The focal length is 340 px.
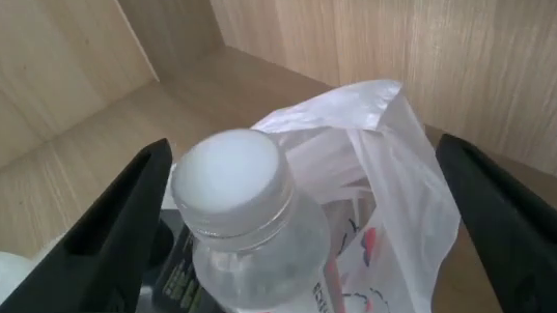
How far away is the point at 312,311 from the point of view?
0.413 ft

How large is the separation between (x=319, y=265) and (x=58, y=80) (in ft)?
1.807

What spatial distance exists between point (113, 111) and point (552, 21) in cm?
57.3

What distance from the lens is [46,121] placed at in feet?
1.724

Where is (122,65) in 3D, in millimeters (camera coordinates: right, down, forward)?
(-259, -151, 560)

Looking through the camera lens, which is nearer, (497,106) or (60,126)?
(497,106)

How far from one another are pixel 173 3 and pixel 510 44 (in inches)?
18.87

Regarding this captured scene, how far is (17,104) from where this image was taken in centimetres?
49.2

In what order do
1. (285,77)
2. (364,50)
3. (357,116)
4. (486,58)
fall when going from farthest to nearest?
(285,77)
(364,50)
(486,58)
(357,116)

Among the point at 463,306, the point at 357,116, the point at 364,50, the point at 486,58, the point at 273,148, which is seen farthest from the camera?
the point at 364,50

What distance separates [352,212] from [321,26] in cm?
25.0

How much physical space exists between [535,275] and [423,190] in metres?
0.118

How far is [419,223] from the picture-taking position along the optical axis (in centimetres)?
19.1

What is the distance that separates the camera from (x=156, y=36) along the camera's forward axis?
557mm

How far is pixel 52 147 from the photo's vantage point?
522mm

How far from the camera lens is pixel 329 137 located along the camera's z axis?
0.892ft

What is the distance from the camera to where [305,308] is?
0.399 ft

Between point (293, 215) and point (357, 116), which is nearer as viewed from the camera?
point (293, 215)

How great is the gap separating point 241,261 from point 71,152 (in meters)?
0.495

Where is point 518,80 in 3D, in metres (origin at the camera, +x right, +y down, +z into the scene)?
(0.204, -0.065, 0.289)

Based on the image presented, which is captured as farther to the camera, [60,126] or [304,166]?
[60,126]

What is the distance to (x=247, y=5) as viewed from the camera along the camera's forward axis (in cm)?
52.6

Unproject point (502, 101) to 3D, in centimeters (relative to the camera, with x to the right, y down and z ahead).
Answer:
(20.5, -5.1, 31.0)
